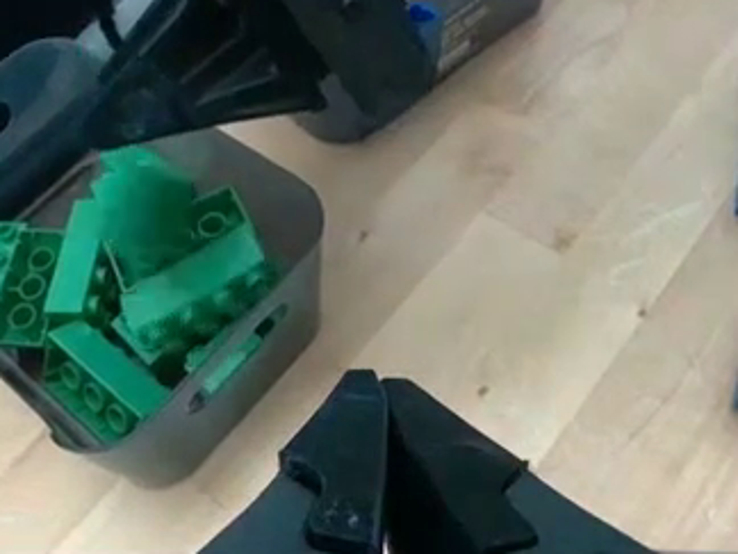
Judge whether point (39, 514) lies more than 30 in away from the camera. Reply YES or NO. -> NO.
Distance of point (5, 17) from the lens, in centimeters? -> About 140.6 cm.
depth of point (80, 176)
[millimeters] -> Around 406 mm.
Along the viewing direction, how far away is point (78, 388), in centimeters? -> Approximately 32.4 cm.
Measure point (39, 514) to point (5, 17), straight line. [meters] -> I get 1.379 m.
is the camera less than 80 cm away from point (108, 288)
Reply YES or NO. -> YES.
